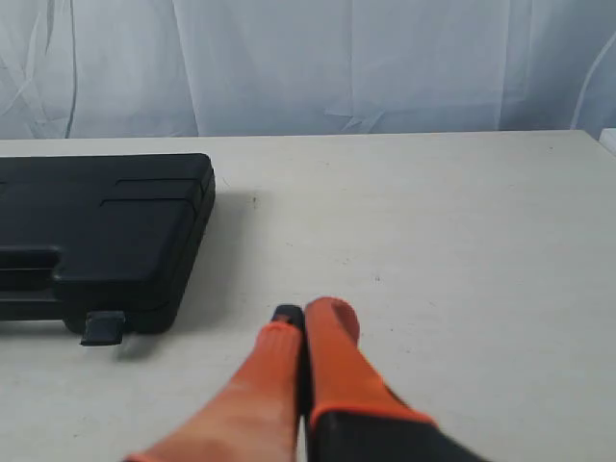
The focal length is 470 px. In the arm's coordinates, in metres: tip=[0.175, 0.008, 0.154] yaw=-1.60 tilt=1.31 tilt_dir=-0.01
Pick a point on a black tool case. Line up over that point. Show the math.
Black tool case: pixel (107, 232)
Going straight down, the gripper lands: below the picture
Error right in the picture: about -0.166 m
Error up in the picture: about 0.225 m
Picture right, in the arm's axes = (cos(yaw), sin(yaw)) = (cos(-1.60), sin(-1.60)) = (-0.029, -1.000)
Picture up, in the arm's axes = (-sin(yaw), cos(yaw)) = (1.000, -0.029)
Move = error right * picture right + error up * picture up = -0.166 * (-0.029, -1.000) + 0.225 * (1.000, -0.029) = (0.230, 0.159) m
New position = tip + move = (0.175, 0.008) + (0.230, 0.159) = (0.405, 0.167) m
Distance to move = sqrt(0.230^2 + 0.159^2) = 0.280 m
Lined up before the move (within 0.02 m)? 0.280 >= 0.02, so no
